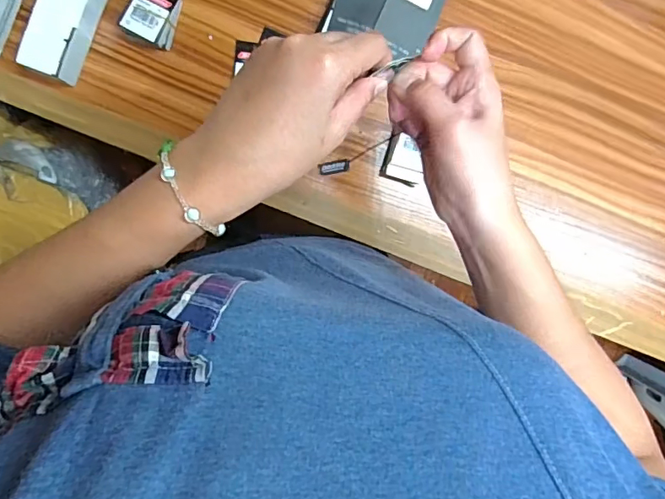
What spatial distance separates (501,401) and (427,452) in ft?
0.14

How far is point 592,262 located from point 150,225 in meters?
0.48

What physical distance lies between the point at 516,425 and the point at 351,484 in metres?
0.07

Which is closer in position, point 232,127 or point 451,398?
point 451,398

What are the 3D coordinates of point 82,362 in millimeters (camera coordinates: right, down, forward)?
(-94, 42, 192)

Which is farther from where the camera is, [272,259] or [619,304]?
[619,304]

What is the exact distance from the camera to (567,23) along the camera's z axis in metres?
0.52

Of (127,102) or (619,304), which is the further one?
(619,304)

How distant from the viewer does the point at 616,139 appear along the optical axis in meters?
0.54

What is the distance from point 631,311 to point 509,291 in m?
0.33

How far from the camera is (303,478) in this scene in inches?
7.08

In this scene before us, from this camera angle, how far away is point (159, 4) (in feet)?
1.47

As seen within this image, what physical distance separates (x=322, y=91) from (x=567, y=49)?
41.1 centimetres

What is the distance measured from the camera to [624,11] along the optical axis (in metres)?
0.53

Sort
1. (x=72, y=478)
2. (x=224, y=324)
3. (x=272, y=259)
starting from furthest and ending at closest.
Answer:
(x=272, y=259) → (x=224, y=324) → (x=72, y=478)

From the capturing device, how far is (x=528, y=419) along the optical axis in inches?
8.23

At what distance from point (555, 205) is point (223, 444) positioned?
0.47m

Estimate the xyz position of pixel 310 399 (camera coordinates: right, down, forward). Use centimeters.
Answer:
(-0.9, 5.9, 20.2)

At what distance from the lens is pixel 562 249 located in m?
0.54

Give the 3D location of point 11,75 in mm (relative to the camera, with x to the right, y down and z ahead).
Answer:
(-306, -167, 466)

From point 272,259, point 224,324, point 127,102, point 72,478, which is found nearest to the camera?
point 72,478

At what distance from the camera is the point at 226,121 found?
252 millimetres

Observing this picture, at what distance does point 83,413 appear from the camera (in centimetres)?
17.5
